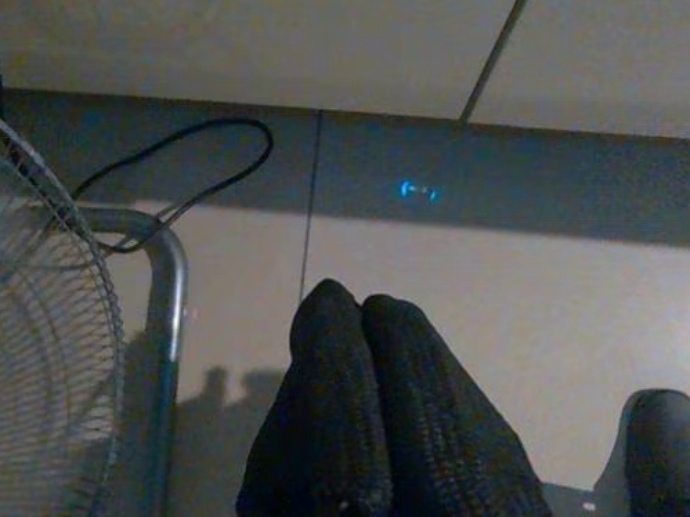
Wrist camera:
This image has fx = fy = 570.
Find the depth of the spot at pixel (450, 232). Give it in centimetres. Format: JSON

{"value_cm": 61.6}

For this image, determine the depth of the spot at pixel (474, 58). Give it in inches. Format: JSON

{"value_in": 18.1}

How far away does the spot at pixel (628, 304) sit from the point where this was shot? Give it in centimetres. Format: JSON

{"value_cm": 60.1}

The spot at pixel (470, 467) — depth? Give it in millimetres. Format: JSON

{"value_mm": 60}

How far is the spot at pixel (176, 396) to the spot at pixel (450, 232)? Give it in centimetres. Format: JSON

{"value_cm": 34.4}

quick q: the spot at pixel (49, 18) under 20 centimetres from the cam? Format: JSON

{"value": false}

